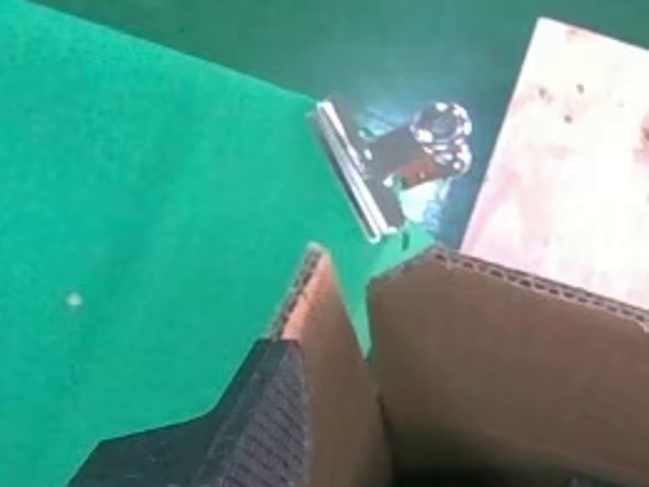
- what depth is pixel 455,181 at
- Approximately 49.9 centimetres.
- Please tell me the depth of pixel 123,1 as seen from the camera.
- Approximately 54.5 centimetres.
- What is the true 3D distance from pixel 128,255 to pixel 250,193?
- Approximately 5.6 centimetres.
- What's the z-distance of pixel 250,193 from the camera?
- Approximately 49.0 centimetres.
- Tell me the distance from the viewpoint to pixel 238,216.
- Approximately 48.7 centimetres.
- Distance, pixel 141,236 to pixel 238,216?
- Approximately 4.0 centimetres.
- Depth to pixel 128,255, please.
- Approximately 48.6 centimetres.
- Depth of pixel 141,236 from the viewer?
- Approximately 48.9 centimetres.
